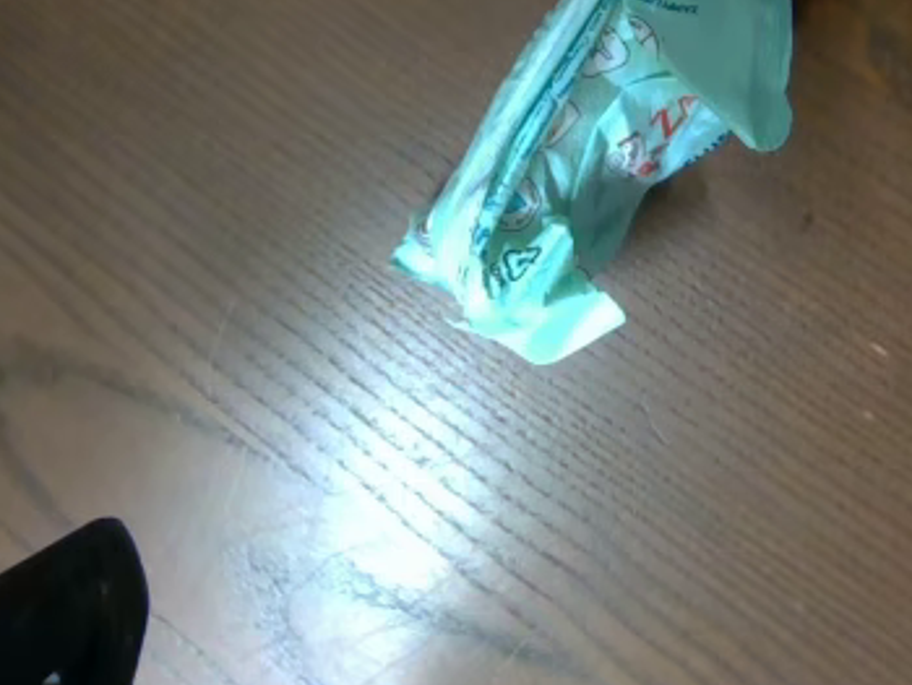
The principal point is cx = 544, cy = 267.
> With x right, y down, z forward as the camera axes, give the position of the green packet relative to the gripper's fingertips in cm.
(0.9, -6.2, 9.0)
